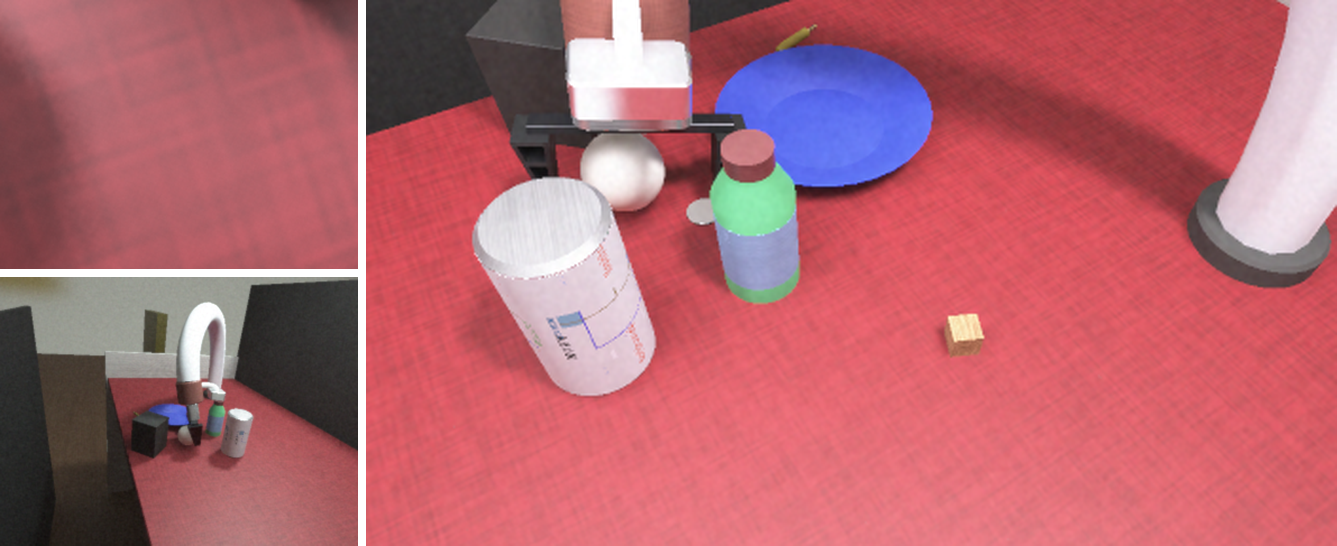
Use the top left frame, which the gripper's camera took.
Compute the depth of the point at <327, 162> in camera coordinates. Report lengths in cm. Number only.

14

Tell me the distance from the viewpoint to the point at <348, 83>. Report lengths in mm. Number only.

141

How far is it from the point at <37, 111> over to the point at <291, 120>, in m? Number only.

0.05

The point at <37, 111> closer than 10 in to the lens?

Yes

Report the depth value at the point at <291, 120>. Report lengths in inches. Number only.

5

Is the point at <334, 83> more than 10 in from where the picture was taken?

No

